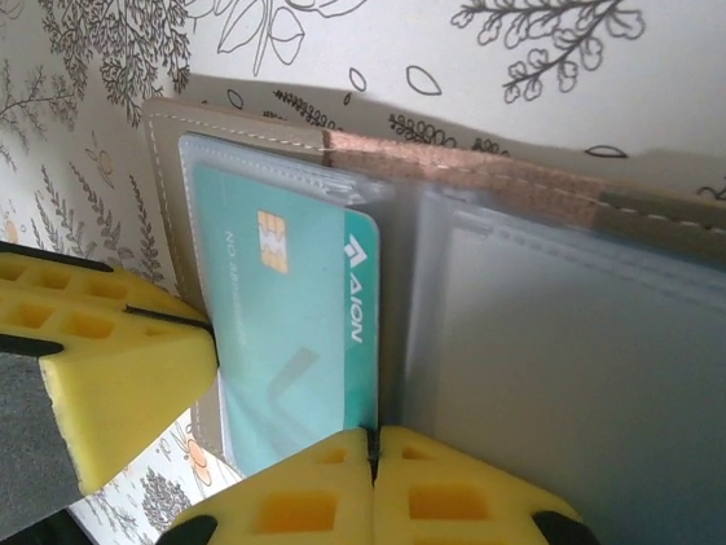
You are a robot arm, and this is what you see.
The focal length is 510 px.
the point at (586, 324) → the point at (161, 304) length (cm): 10
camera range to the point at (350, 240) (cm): 9
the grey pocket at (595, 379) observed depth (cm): 7
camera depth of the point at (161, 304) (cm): 13
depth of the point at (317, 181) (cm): 9
